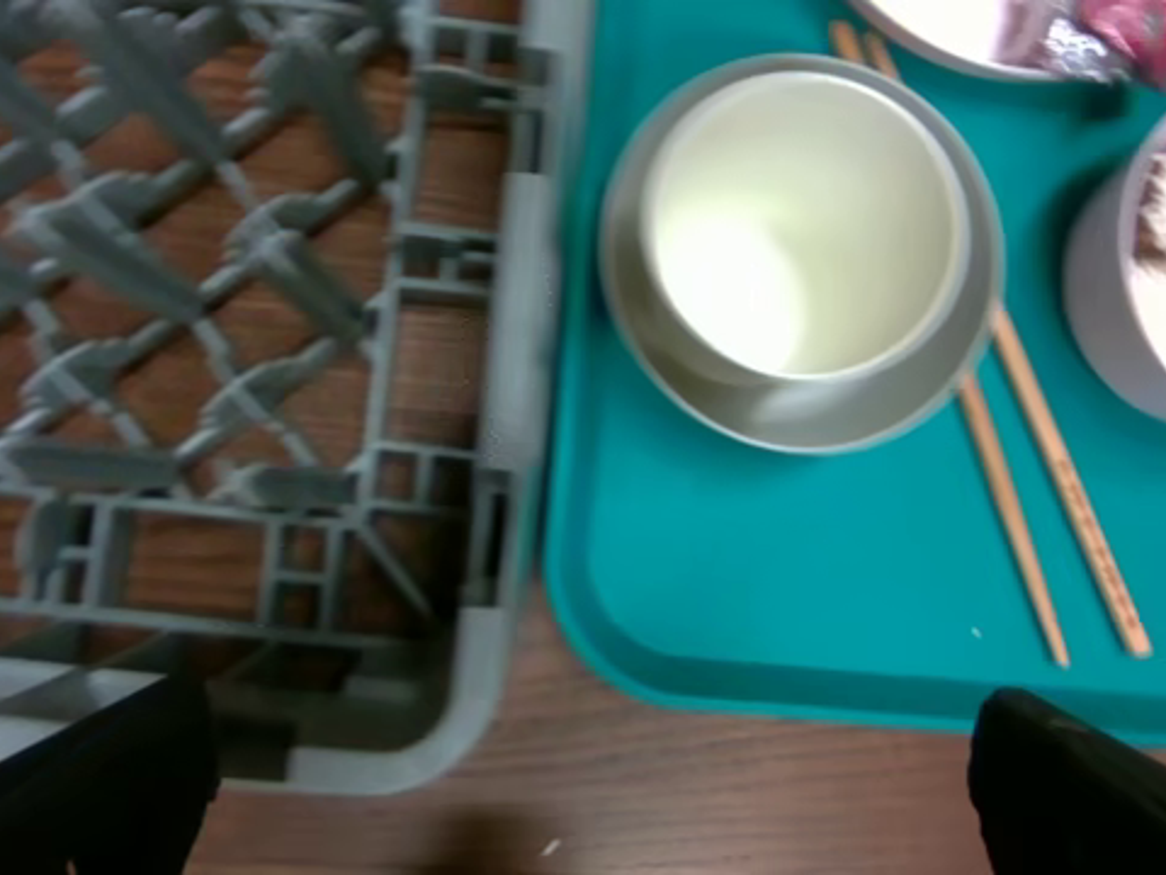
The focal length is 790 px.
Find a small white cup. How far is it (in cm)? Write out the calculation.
Location: (802, 222)
Edge pixels: (645, 249), (962, 204)
Apparent size = sqrt((962 - 645)^2 + (249 - 204)^2) = 320 px
Physical size ≈ 7.8 cm
Depth = focal length * physical size / apparent size = 790 * 7.8 / 320 = 19.3 cm
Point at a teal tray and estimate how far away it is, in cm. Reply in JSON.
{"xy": [780, 584], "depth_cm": 27.1}
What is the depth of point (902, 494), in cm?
27.6
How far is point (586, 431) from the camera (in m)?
0.268
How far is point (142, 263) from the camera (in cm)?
20.6
